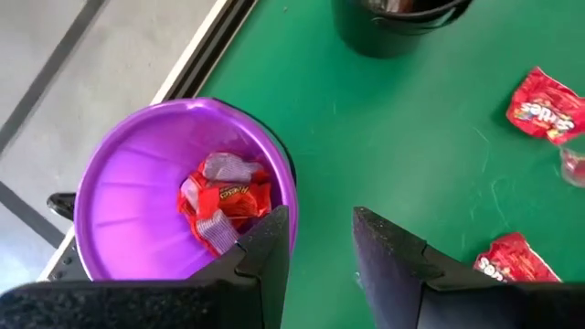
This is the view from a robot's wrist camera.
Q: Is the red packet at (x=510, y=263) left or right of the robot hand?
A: right
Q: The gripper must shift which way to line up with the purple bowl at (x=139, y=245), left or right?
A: left
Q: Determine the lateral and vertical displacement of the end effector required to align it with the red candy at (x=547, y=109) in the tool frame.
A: right by 24.8 centimetres and up by 0.9 centimetres
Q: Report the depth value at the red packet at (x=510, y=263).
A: 30.1 centimetres
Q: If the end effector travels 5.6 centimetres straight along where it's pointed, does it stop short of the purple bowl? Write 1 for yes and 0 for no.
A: 1
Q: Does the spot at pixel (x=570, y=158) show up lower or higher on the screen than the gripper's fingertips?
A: higher
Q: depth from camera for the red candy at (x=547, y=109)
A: 30.1 centimetres
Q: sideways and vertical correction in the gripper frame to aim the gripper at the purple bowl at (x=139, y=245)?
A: left by 14.8 centimetres and down by 9.8 centimetres
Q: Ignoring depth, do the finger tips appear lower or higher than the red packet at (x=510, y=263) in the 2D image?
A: higher
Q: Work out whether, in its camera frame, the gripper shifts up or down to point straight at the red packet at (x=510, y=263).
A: down
